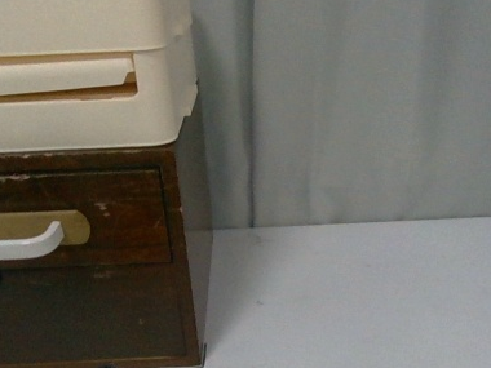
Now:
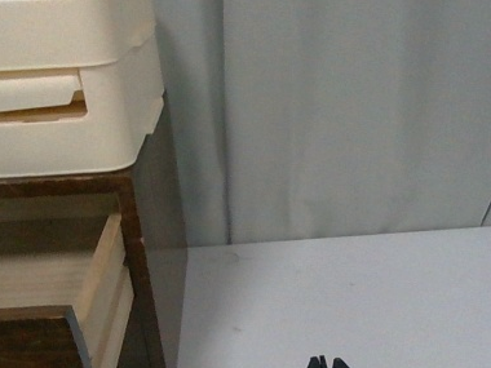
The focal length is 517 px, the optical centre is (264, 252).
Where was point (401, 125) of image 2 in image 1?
[418, 117]
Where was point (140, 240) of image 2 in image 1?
[179, 210]
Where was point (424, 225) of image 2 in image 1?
[438, 214]
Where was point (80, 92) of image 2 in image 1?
[132, 73]
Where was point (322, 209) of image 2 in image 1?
[341, 196]
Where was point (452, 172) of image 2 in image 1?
[466, 163]
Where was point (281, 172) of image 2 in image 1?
[303, 159]
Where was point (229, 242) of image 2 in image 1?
[252, 225]
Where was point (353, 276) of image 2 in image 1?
[369, 259]
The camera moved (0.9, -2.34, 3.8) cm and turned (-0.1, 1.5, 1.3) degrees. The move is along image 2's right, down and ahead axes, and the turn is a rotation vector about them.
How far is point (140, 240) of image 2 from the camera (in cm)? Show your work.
In image 1: (179, 210)
Lens distortion: small
Corrected for the turn = (179, 210) rotated by (0.1, -1.5, -1.3) degrees = (164, 211)
Parallax in y = 211 - 240 = -29 px
Pixels from centre = 211 - 252 = -41 px
Depth = (focal length * move down - pixels from centre * move ahead) / parallax = (517 * (-2.34) - (-41) * 3.8) / (-29) = (-1209.78 - (-155.8)) / (-29) = -1053.98 / (-29) = 36.3 cm
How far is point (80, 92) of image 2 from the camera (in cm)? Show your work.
In image 1: (132, 73)
Lens distortion: small
Corrected for the turn = (132, 73) rotated by (0.1, -1.5, -1.3) degrees = (113, 74)
Parallax in x = 113 - 80 = 33 px
Pixels from centre = 113 - 264 = -151 px
Depth = (focal length * move right - pixels from centre * move ahead) / parallax = (517 * 0.9 - (-151) * 3.8) / 33 = (465.3 - (-573.8)) / 33 = 1039.1 / 33 = 31.5 cm
